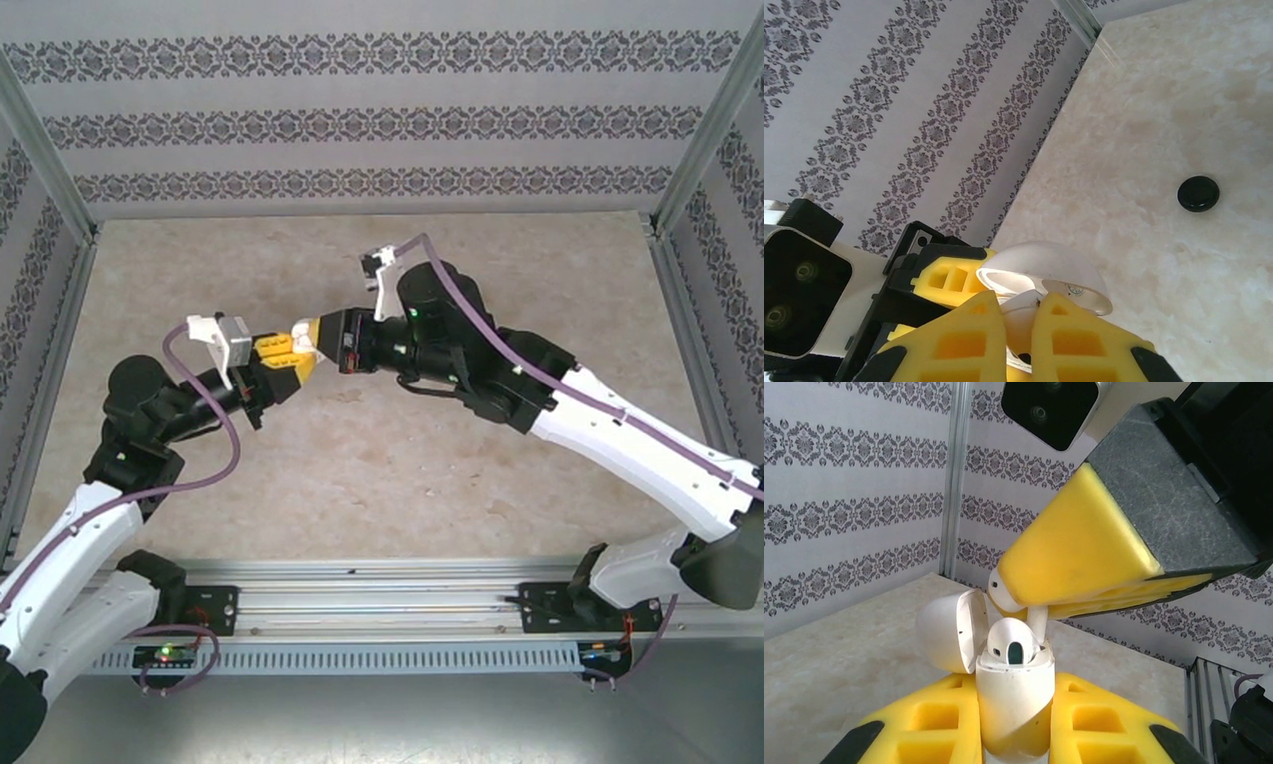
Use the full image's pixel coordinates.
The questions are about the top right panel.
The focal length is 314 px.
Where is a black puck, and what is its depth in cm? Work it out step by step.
Location: (1198, 193)
Opposite edges: (1190, 177), (1206, 210)
Size in pixels = sqrt((1206 - 1190)^2 + (210 - 177)^2) = 37 px
Real size: about 4.8 cm
Distance = focal length * real size / size in pixels = 314 * 4.8 / 37 = 40.7 cm
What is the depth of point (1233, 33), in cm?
48.1
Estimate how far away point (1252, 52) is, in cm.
44.7
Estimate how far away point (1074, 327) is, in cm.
7.1
